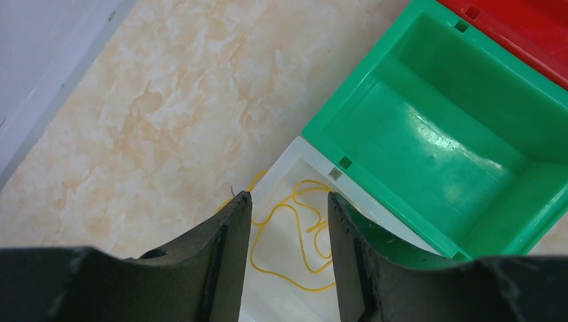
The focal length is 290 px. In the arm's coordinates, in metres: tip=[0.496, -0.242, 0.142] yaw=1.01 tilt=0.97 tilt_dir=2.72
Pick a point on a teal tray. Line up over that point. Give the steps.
Teal tray: at (441, 124)
Spot straight below the gripper: (314, 193)
Gap right in the image: about 0.111 m
Gap up in the image: about 0.060 m
Image right, in the arm's axes = (cos(yaw), sin(yaw)) = (cos(1.01), sin(1.01)) = (0.532, 0.847)
Image up, in the arm's axes = (-sin(yaw), cos(yaw)) = (-0.847, 0.532)
Move = gap right * image right + gap up * image up = 0.111 * (0.532, 0.847) + 0.060 * (-0.847, 0.532) = (0.008, 0.126) m
Goal = tip + move = (0.496, -0.242) + (0.008, 0.126) = (0.504, -0.116) m
Distance to move = sqrt(0.008^2 + 0.126^2) = 0.126 m
Lined up already (within 0.02 m)? 0.126 >= 0.02, so no
